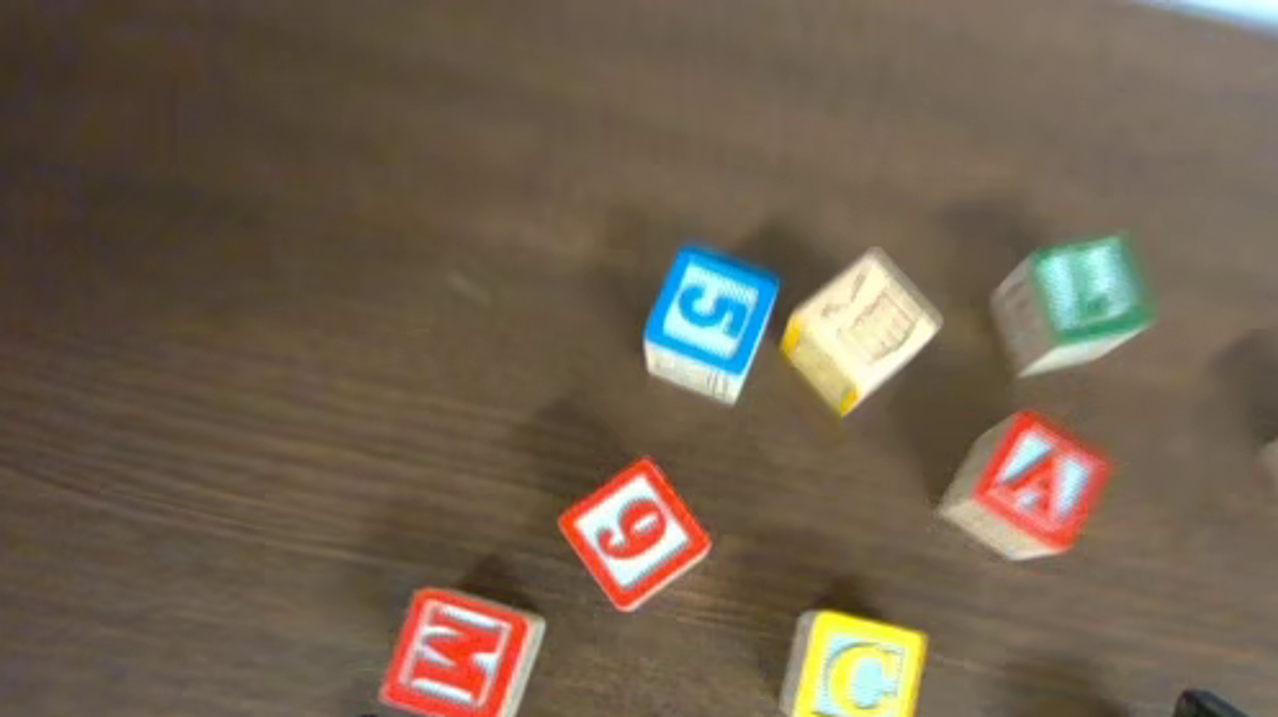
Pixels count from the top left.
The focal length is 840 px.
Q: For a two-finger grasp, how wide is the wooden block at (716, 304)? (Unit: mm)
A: Best guess: 31 mm.
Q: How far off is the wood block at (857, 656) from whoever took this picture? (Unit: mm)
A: Close to 223 mm.
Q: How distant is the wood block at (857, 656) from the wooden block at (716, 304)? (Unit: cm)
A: I'd say 10.5 cm.
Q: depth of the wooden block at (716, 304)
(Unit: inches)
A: 9.4 in or so.
